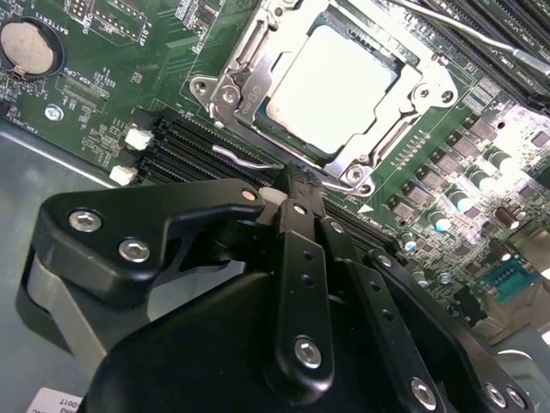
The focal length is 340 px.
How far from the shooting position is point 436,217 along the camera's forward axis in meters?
0.18

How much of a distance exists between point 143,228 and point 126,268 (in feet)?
0.04

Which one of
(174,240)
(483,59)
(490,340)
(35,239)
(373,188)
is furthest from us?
(490,340)

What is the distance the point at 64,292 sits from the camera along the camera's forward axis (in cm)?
6.7

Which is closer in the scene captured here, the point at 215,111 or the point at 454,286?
the point at 215,111

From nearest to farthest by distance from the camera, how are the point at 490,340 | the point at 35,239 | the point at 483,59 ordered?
1. the point at 35,239
2. the point at 483,59
3. the point at 490,340

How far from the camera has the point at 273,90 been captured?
143 mm

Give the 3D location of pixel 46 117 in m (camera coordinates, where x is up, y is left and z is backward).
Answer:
(0.041, 0.106, -0.156)

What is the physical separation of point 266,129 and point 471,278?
15.7 centimetres

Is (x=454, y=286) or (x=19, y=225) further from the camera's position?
(x=454, y=286)

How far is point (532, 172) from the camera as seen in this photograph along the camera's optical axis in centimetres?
17.1

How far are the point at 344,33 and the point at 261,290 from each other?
0.349 feet

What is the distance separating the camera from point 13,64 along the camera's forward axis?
0.456 ft

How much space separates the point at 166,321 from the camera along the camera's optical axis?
0.06 meters

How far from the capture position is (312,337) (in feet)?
0.22

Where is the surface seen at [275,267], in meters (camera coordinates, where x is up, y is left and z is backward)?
(-0.016, 0.000, -0.088)

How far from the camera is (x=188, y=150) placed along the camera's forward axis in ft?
0.53

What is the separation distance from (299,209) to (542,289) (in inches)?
6.33

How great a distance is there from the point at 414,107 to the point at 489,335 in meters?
0.14

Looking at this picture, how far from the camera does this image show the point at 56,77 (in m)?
0.15

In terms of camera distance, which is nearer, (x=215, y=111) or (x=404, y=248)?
(x=215, y=111)

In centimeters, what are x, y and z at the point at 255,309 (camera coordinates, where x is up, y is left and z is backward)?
(-2.3, 0.4, -7.6)
